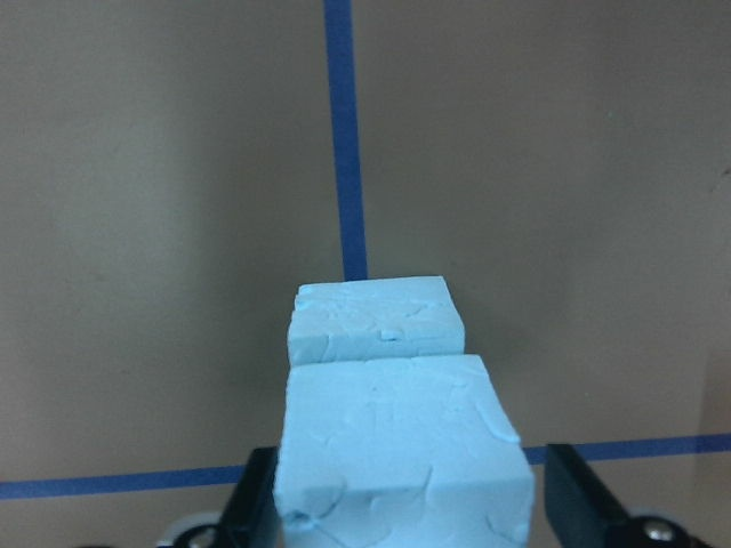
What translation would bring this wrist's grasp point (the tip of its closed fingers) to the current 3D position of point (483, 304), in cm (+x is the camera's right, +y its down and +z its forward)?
(3.7, -4.5, 6.8)

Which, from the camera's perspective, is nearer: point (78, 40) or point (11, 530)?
point (78, 40)

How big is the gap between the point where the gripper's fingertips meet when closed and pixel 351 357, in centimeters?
3.8

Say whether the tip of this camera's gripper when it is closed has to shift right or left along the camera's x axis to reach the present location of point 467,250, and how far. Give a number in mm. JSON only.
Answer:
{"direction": "right", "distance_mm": 29}

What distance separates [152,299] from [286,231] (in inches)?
2.59

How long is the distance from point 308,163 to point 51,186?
0.104 m

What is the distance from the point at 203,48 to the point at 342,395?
0.138 metres

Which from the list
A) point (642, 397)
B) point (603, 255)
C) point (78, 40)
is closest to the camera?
point (78, 40)

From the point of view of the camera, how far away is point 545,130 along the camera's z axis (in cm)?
20.7

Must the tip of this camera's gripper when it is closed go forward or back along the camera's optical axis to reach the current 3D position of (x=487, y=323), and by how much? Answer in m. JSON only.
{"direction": "forward", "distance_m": 0.071}

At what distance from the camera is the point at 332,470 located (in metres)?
0.126

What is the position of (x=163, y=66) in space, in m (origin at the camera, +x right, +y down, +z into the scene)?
(-0.077, -0.079, 0.200)

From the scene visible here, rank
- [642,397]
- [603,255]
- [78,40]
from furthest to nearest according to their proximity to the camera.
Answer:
1. [642,397]
2. [603,255]
3. [78,40]

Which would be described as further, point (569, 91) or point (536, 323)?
point (536, 323)

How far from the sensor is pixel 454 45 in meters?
0.198

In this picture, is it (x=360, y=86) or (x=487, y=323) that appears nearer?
(x=360, y=86)

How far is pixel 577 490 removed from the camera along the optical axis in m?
0.124

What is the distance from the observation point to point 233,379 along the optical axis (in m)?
0.238

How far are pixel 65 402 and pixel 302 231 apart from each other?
0.449ft

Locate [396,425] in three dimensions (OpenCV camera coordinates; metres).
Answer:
(0.008, 0.040, 0.141)

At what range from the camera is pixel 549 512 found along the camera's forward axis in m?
0.147

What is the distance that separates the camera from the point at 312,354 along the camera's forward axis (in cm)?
17.4

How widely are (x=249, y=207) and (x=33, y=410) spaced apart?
14.1 cm

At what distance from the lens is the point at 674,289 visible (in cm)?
22.7

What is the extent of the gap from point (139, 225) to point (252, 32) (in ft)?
0.292

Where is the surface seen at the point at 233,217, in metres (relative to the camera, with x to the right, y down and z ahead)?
(-0.055, -0.024, 0.217)

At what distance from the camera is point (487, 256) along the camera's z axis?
222mm
